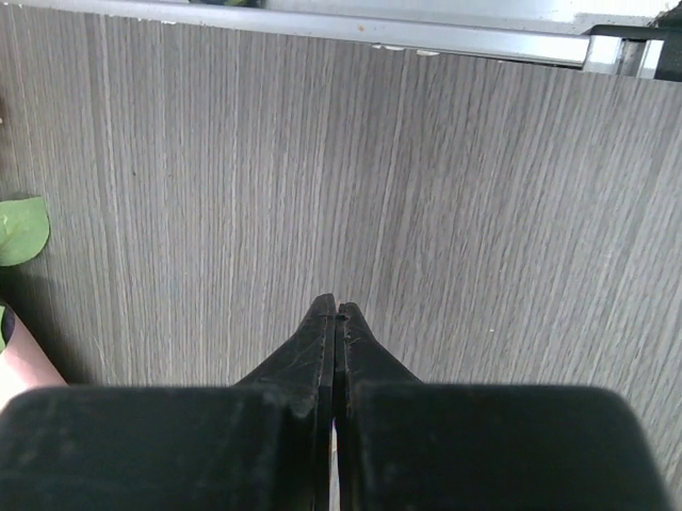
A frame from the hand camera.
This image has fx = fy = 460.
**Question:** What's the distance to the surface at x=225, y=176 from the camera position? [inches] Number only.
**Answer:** 8.3

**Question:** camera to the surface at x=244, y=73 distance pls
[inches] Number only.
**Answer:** 7.6

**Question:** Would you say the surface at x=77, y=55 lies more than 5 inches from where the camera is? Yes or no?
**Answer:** Yes.

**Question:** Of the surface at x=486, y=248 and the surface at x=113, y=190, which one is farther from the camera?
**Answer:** surface at x=113, y=190

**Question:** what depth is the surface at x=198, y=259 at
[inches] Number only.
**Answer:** 9.0

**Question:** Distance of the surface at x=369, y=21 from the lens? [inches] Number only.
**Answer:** 7.3

